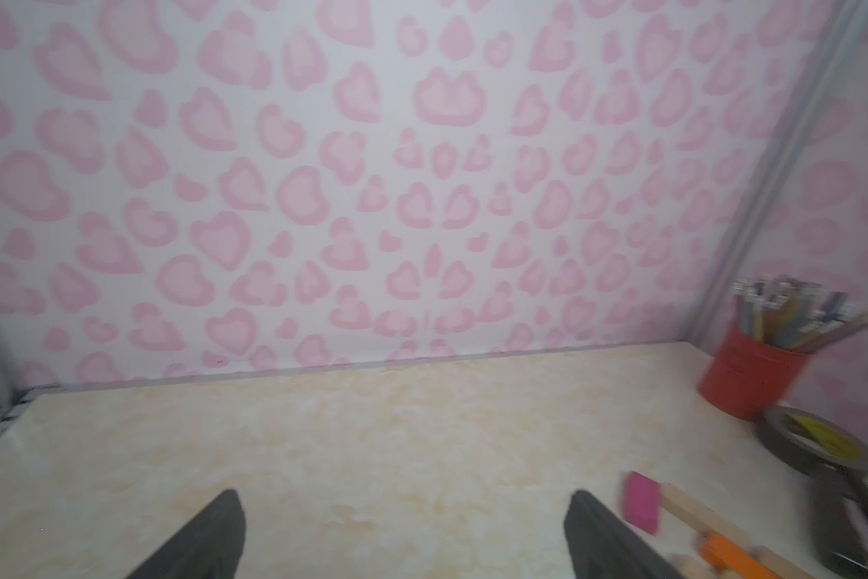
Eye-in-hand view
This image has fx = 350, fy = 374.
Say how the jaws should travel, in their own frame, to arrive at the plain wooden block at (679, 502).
Right by 29.8 centimeters; down by 25.7 centimeters; forward by 18.4 centimeters

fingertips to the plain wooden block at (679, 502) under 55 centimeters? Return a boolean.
True

